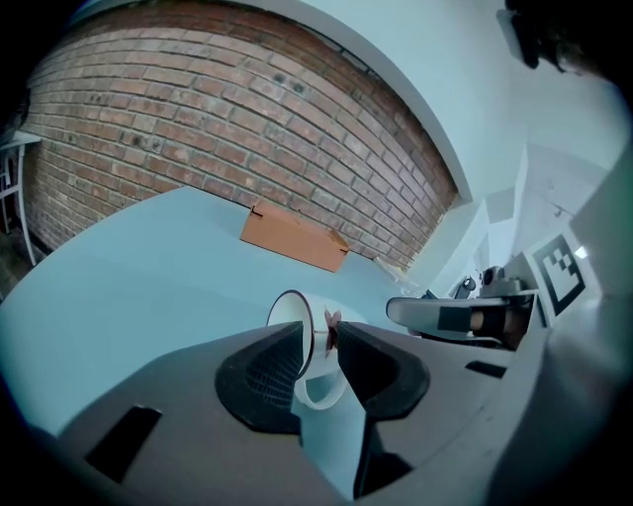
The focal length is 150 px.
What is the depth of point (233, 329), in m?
0.14
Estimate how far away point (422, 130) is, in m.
0.49
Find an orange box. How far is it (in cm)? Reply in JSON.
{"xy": [273, 229], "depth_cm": 28.7}
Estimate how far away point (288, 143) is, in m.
0.41
